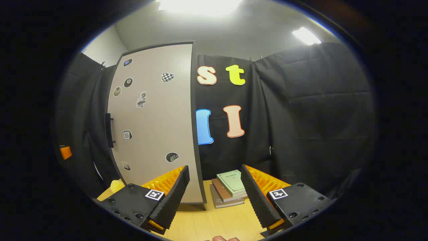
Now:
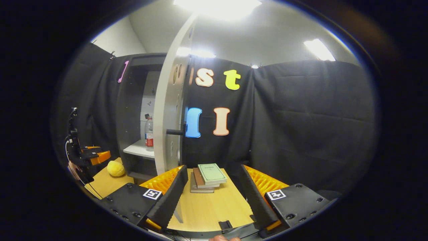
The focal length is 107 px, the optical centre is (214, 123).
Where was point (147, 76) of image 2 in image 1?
hidden
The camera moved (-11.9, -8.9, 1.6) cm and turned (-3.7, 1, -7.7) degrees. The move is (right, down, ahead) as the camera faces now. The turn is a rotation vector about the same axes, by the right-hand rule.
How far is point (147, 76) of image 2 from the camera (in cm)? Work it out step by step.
Same point in image 1: hidden, so can't triangulate
Estimated depth ~ 59.1 cm
